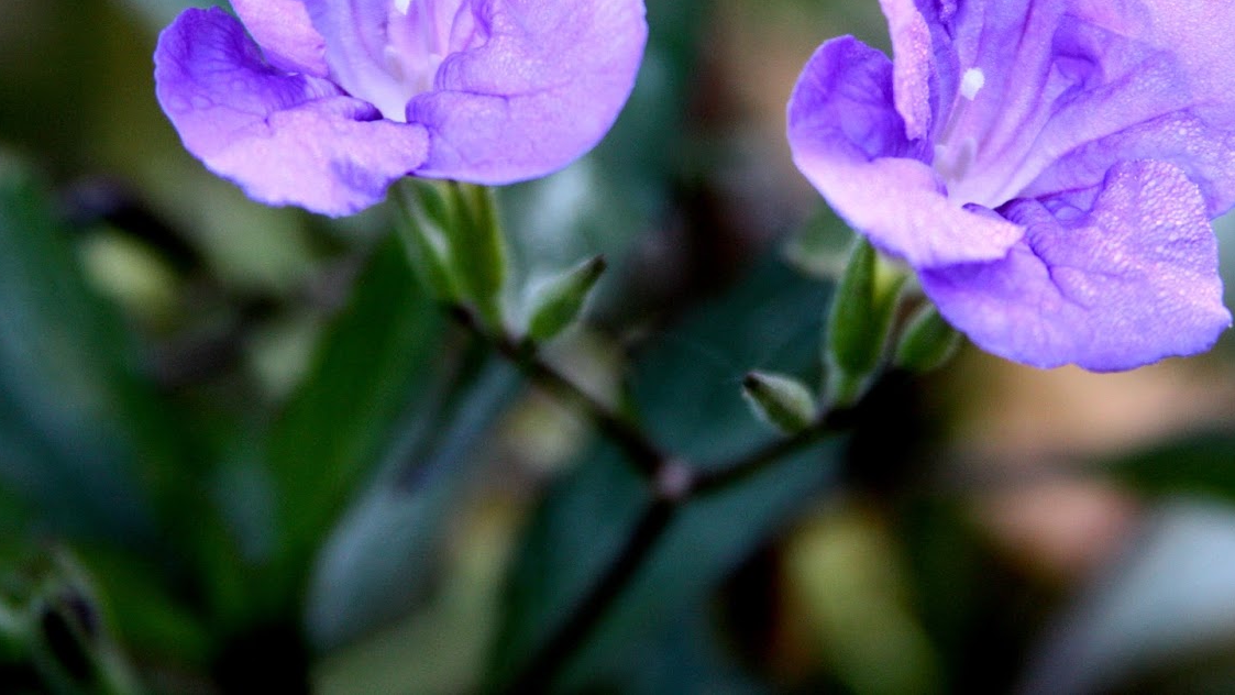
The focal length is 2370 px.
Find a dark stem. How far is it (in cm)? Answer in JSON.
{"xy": [569, 395], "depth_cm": 22.2}
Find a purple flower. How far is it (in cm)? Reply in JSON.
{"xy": [1058, 102], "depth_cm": 20.1}
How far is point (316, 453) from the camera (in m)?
0.247
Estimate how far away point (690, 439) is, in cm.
23.0
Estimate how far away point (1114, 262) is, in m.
0.181
